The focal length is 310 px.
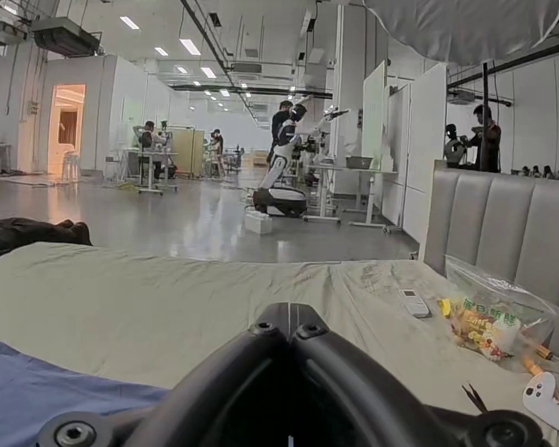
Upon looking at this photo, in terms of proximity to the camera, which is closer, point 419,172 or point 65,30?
point 419,172

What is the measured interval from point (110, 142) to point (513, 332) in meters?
7.461

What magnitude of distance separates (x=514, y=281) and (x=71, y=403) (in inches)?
35.34

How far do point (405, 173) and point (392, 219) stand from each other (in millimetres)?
709

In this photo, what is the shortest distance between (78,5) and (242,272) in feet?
25.614

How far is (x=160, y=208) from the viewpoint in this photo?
4353 mm

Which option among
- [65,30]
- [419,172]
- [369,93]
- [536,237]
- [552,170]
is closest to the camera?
[536,237]

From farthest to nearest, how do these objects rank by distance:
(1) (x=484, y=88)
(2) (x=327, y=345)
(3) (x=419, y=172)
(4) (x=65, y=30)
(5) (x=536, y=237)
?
(4) (x=65, y=30) → (3) (x=419, y=172) → (1) (x=484, y=88) → (5) (x=536, y=237) → (2) (x=327, y=345)

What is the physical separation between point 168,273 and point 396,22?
1.229 meters

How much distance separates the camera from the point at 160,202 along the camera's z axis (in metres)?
4.686

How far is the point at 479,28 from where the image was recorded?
80.8 centimetres

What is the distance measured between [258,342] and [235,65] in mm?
8171

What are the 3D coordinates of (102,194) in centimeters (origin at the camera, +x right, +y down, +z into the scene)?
(-306.3, -41.1, 486.2)

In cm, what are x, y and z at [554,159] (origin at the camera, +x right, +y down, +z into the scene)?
(688.2, -129.3, 567.5)

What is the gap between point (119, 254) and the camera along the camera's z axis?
1.007 m

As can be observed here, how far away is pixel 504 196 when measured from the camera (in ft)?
2.119

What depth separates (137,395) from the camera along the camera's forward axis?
40.6 centimetres

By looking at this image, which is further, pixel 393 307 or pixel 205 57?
pixel 205 57

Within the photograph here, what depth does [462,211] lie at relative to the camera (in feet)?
2.713

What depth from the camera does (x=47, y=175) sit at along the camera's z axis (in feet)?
18.762

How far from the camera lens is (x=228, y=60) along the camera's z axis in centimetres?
754.8

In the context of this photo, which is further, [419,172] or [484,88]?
[419,172]

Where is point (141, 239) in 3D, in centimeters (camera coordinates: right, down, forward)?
(-132.4, 18.9, 284.6)
